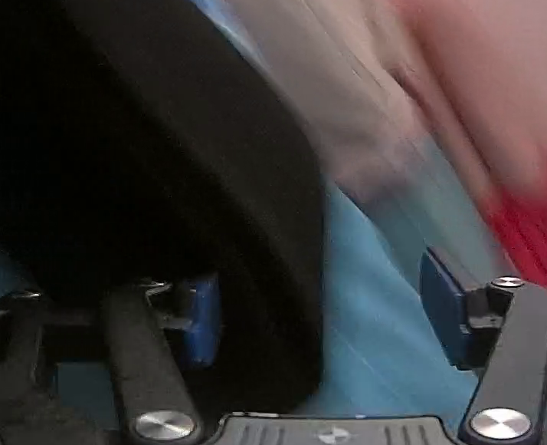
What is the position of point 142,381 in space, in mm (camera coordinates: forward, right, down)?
(72, -17, 21)

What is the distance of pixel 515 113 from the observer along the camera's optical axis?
1.076 m

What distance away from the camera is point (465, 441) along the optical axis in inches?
2.33

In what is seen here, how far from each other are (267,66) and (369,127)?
0.518ft

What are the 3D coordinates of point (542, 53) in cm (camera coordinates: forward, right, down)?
(114.8, 60.6, -36.8)

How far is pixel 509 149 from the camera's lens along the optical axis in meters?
1.074

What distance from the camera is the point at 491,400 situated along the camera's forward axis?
0.064 m

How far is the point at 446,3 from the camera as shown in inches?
40.37

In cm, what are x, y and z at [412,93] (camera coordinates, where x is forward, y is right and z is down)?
(97.8, 24.7, -22.7)

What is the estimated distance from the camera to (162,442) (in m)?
0.060

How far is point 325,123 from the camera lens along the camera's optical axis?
29.25 inches

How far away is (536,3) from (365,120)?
694mm

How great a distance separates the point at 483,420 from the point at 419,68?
1.051 meters

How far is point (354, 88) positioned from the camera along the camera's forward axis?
74.1 cm

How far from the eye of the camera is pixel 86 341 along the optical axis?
86mm
